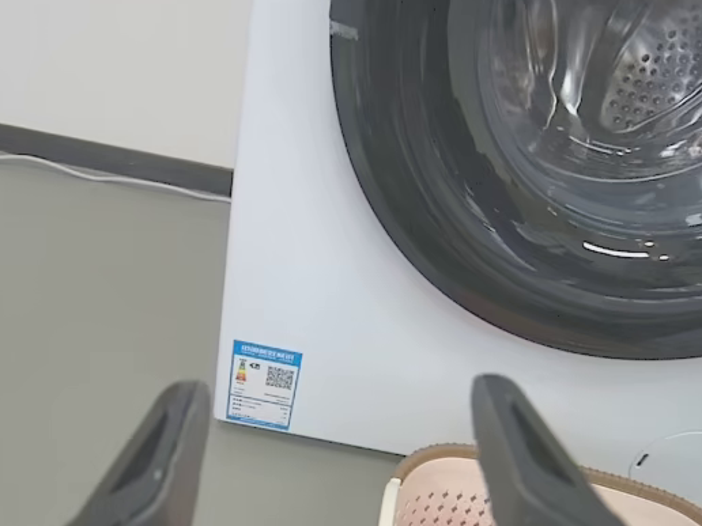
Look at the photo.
1. how about point x=395, y=283, is it farther than 300 mm from the camera
1: Yes
2: No
1
2. Distance of point x=125, y=101 from the lens?
1: 1216 mm
2: 1992 mm
3: 5341 mm
4: 3262 mm
1
3. What's the distance to point x=357, y=443 from the camera position?
1: 716 mm
2: 1089 mm
3: 1657 mm
4: 2520 mm
1
4. Under 200 mm from the camera, point x=675, y=52?
1: No
2: Yes
1
5. Camera-to-point x=105, y=250 range?
1: 3300 mm
2: 2246 mm
3: 1040 mm
4: 1528 mm
3
6. Compared with point x=45, y=121, is point x=513, y=311 closer to the camera?
1: Yes
2: No
1
